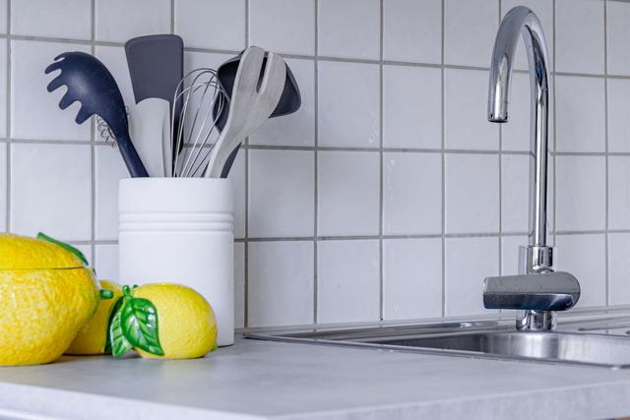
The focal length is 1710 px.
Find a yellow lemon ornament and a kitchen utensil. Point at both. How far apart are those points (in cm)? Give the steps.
Yellow lemon ornament: at (163, 323), depth ~ 160.8 cm
Kitchen utensil: at (248, 103), depth ~ 177.6 cm
Difference in the image plane ~ 22.9 cm
Depth difference = 177.6 - 160.8 = 16.8 cm
Distance = sqrt(difference in the image plane**2 + depth difference**2) = sqrt(22.9**2 + 16.8**2) = 28.4 cm
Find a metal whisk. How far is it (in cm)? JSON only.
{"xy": [196, 121], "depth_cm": 194.1}
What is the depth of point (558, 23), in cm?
225.7
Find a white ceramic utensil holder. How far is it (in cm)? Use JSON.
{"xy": [179, 239], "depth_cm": 173.4}
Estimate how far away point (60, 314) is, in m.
1.573
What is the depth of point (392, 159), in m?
2.093
